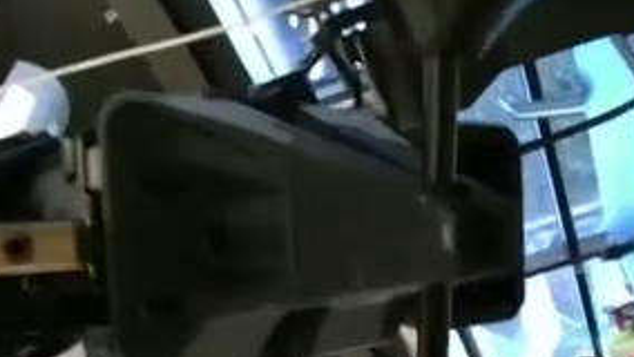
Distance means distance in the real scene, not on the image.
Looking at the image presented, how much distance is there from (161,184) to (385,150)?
0.048m

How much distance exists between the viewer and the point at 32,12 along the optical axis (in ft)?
11.003

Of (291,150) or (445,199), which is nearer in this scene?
(445,199)

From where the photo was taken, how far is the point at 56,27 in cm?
338.8

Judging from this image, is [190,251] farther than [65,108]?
No

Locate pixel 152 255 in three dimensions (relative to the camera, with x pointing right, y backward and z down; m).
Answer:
(-0.034, -0.156, 0.017)

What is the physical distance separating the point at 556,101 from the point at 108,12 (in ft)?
6.467

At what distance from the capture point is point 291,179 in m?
0.139

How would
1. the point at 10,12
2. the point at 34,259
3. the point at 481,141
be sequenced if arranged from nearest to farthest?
the point at 34,259, the point at 481,141, the point at 10,12

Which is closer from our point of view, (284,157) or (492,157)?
(284,157)

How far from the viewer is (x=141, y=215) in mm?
156

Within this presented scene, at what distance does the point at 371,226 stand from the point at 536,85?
3.595 m

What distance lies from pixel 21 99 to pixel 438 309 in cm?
221.3

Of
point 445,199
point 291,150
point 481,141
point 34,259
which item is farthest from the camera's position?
point 481,141

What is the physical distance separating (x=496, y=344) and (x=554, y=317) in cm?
43.7

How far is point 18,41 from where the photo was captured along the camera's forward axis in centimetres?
343.1

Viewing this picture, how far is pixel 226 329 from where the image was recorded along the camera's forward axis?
0.158 m

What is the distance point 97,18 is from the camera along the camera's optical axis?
10.989 feet

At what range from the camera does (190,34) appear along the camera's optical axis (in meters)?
3.305

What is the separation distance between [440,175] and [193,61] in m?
3.396

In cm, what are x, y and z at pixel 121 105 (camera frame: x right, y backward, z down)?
(-3.9, -15.5, -1.4)

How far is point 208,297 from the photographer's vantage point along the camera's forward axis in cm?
15.7

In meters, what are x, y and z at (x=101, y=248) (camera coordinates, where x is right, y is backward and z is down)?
(-0.046, -0.165, 0.016)
